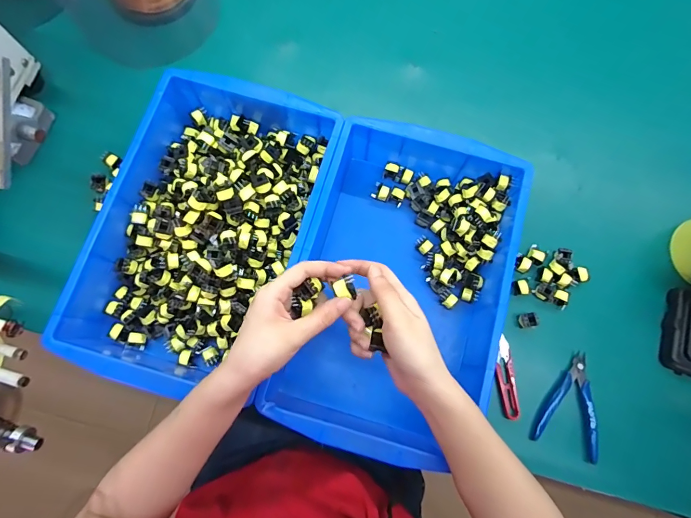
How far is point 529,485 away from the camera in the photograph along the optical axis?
34.0 cm

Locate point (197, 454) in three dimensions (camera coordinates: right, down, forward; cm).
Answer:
(-13.5, 17.8, 35.1)

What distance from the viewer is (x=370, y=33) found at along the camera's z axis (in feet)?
2.278

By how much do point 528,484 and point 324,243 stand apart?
336 mm

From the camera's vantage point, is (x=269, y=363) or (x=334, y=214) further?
(x=334, y=214)

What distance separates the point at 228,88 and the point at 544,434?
56.4cm

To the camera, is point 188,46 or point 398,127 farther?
point 188,46

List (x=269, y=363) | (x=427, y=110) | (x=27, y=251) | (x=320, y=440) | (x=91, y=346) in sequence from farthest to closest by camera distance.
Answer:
(x=427, y=110)
(x=27, y=251)
(x=91, y=346)
(x=320, y=440)
(x=269, y=363)

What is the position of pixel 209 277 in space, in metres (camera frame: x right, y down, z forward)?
(-0.149, 0.020, 0.423)

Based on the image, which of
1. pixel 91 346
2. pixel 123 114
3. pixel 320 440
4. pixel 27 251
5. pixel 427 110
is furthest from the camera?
pixel 427 110

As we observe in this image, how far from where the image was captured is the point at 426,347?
0.332 meters

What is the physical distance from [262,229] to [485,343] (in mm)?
283

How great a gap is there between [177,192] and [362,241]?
0.236 meters

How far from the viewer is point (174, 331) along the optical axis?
1.533 feet

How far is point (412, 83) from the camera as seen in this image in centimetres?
71.2

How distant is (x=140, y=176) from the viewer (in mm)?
469

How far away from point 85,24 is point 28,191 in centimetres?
26.7

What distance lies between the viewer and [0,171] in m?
0.381

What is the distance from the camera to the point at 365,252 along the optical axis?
0.522 meters

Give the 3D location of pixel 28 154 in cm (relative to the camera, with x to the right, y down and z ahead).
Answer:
(-42.9, -14.2, 52.4)

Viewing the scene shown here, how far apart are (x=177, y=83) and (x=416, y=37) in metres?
0.442

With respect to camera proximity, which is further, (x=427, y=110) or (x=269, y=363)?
(x=427, y=110)

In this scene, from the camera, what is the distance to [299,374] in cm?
47.8
